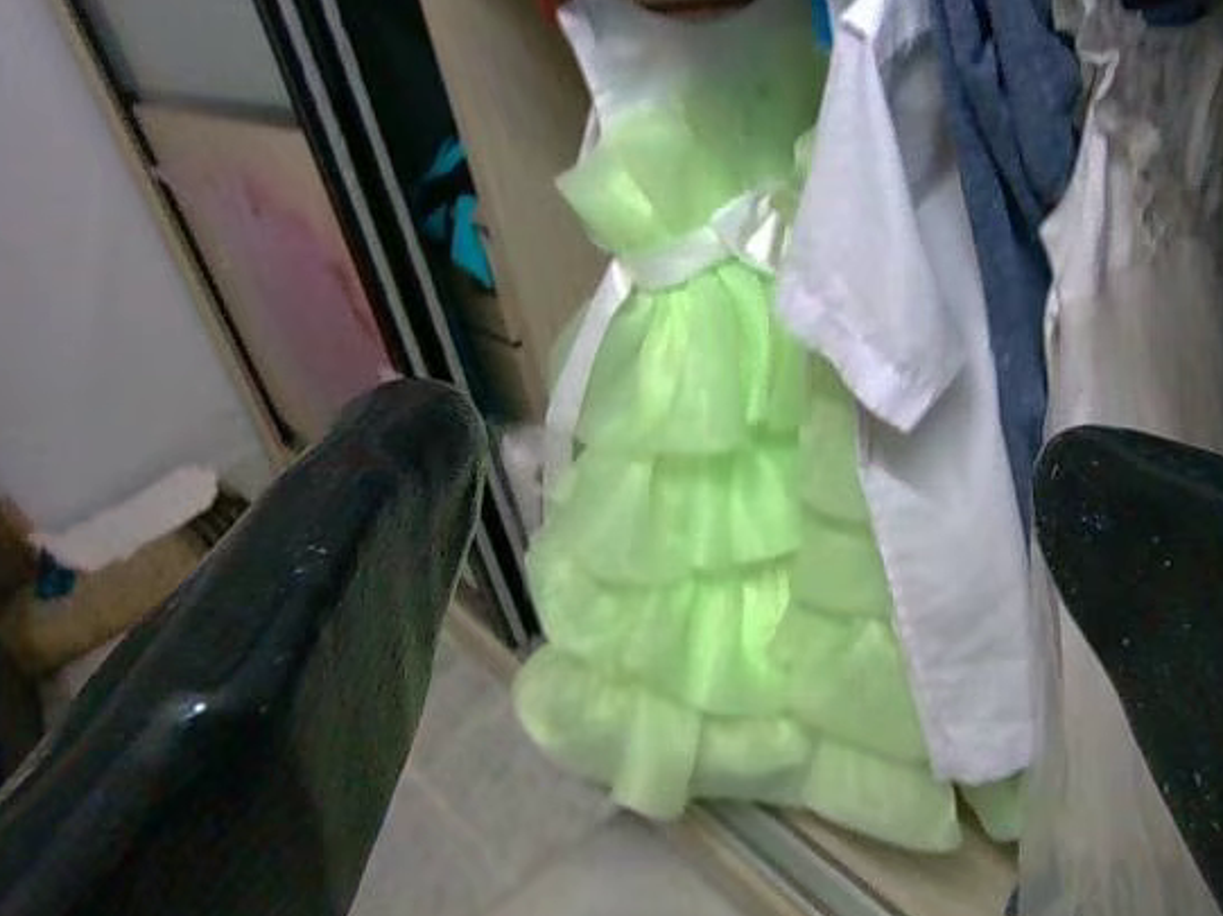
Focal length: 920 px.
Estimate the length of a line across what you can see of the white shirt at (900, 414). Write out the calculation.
Physical size ≈ 45.0 cm
Edge pixels: (834, 34), (965, 781)
Size in pixels = √((965 - 834)² + (781 - 34)²) = 758 px
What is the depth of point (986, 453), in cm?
52.3
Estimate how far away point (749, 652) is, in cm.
70.2
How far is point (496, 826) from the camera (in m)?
0.974
